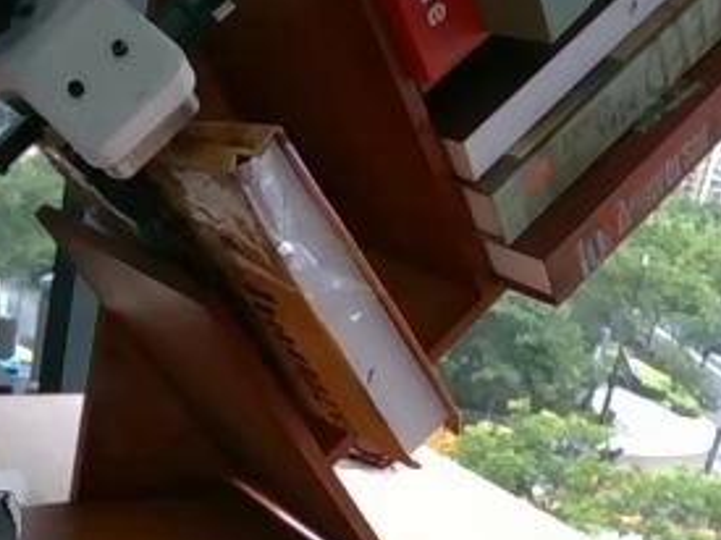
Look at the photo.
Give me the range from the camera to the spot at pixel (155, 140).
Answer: 14.4 in
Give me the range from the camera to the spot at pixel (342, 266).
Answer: 15.5 in
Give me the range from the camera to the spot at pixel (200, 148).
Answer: 15.0 in
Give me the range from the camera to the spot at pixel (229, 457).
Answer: 24.1 in
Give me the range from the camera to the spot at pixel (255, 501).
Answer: 24.6 in
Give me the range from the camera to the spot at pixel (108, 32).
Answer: 13.8 in
